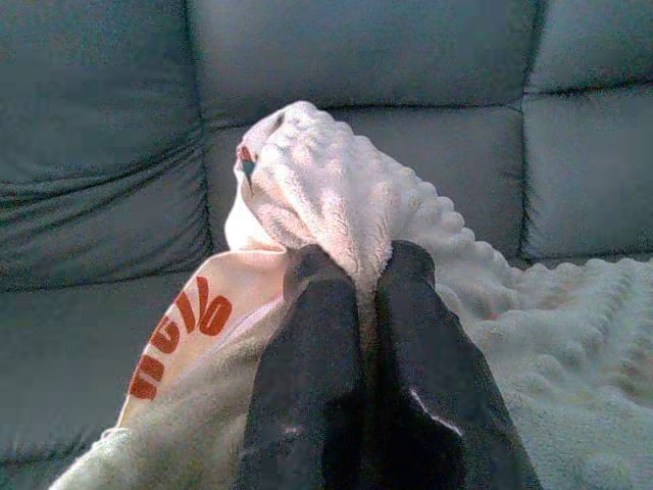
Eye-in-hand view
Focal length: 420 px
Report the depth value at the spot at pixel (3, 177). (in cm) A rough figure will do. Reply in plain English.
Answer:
Estimated at 61 cm.
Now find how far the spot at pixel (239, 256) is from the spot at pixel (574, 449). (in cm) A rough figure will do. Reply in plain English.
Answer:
Approximately 10 cm.
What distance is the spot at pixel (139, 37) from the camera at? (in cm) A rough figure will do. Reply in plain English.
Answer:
I'd say 59 cm.
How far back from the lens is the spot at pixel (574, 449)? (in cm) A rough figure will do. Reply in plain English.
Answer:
Around 7 cm.
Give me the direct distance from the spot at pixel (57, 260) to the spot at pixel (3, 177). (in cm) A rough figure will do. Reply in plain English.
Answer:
Just about 14 cm.
